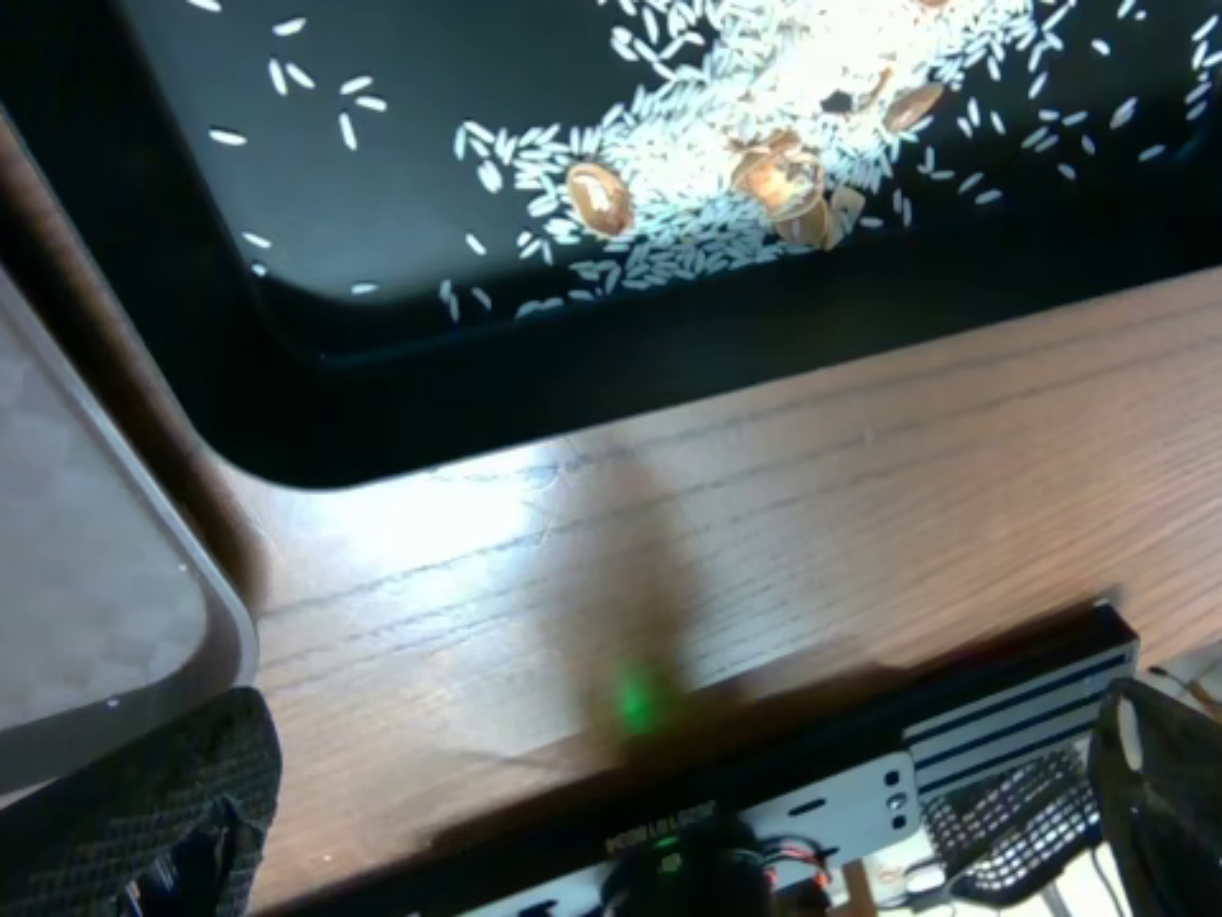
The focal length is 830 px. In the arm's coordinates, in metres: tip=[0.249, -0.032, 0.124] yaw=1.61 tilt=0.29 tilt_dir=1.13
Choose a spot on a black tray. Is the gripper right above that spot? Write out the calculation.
Black tray: pixel (337, 390)
Where the gripper would land: (529, 312)
Offset right in the image ≈ -0.048 m
Offset up in the image ≈ -0.013 m
Image right, in the arm's axes = (cos(yaw), sin(yaw)) = (cos(1.61), sin(1.61)) = (-0.039, 0.999)
Image up, in the arm's axes = (-sin(yaw), cos(yaw)) = (-0.999, -0.039)
Move = offset right * image right + offset up * image up = -0.048 * (-0.039, 0.999) + (-0.013) * (-0.999, -0.039) = (0.015, -0.047) m
Goal = tip + move = (0.249, -0.032) + (0.015, -0.047) = (0.264, -0.079) m
Length of the move = sqrt(0.015^2 + (-0.047)^2) = 0.049 m
Lined up (within 0.02 m)? 0.049 >= 0.02, so no
